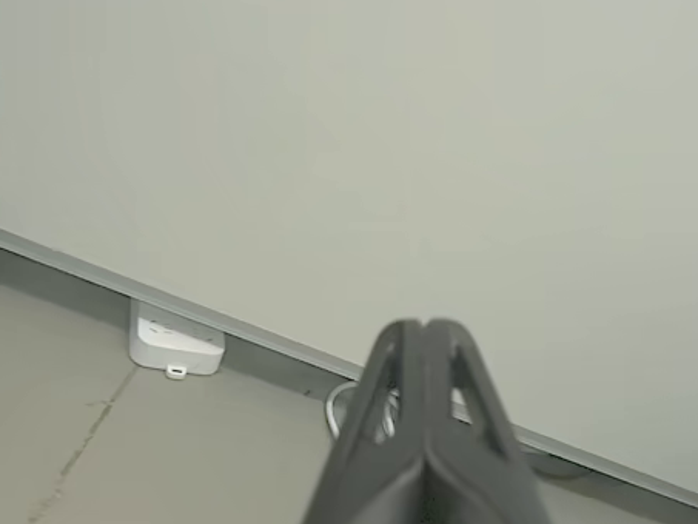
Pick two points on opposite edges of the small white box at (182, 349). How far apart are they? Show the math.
Physical size ≈ 9.5 cm
Edge pixels: (132, 330), (220, 363)
Size in pixels = sqrt((220 - 132)^2 + (363 - 330)^2) = 94 px
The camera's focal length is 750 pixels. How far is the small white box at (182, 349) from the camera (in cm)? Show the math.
Depth = focal length * physical size / size in pixels = 750 * 9.5 / 94 = 75.8 cm
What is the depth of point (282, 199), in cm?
69.8
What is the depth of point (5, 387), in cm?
67.7
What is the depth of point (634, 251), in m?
0.723
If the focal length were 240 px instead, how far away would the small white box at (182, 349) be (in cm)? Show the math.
Depth = focal length * physical size / size in pixels = 240 * 9.5 / 94 = 24.3 cm
